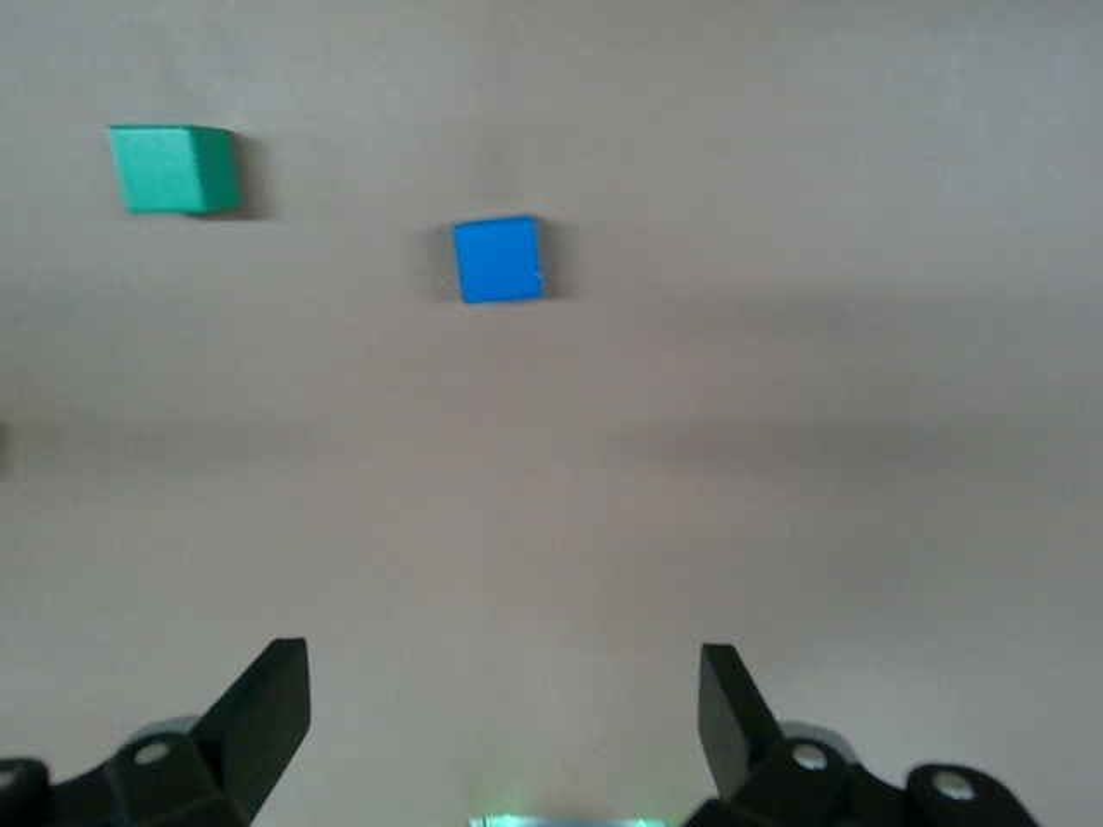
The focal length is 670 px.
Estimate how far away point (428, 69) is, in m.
0.42
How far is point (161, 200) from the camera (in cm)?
39.5
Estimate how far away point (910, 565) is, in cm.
54.9
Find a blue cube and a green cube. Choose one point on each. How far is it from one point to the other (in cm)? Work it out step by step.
Blue cube: at (497, 259), depth: about 41.3 cm
Green cube: at (171, 167), depth: about 38.8 cm
Gap in the image plane: about 19.6 cm
Depth gap = 41.3 - 38.8 = 2.5 cm
Total distance = sqrt(gap in the image plane^2 + depth gap^2) = sqrt(19.6^2 + 2.5^2) = 19.8 cm
